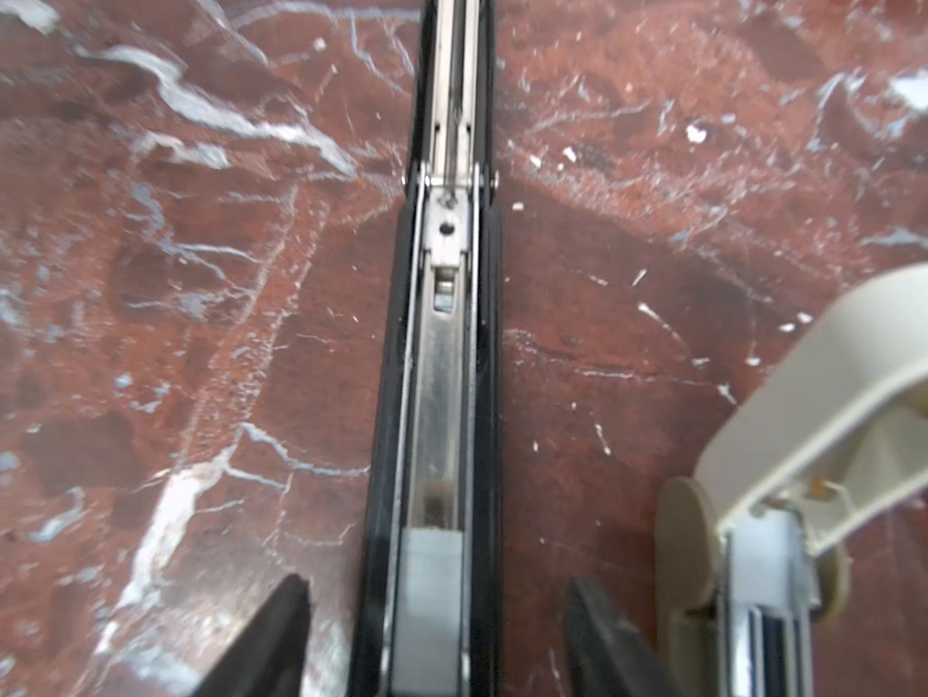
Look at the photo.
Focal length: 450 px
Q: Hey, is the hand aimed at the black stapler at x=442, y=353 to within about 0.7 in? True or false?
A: False
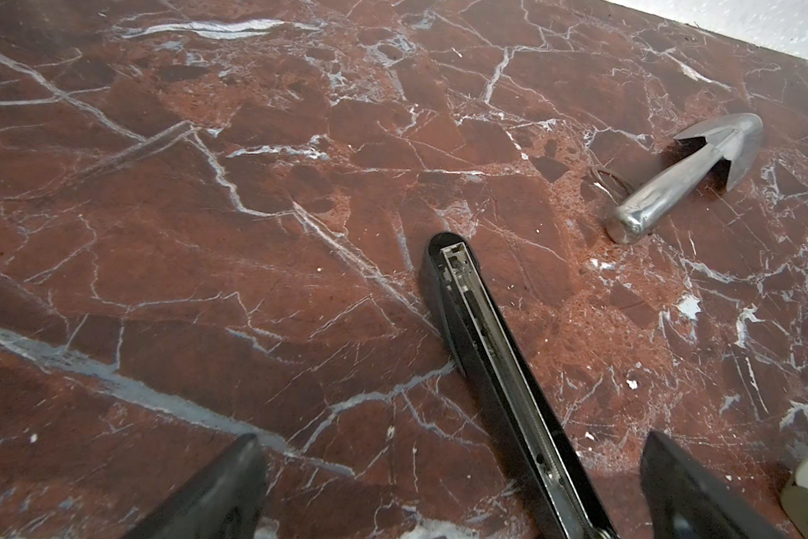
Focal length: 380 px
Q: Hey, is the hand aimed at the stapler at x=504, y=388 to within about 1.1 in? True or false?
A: False
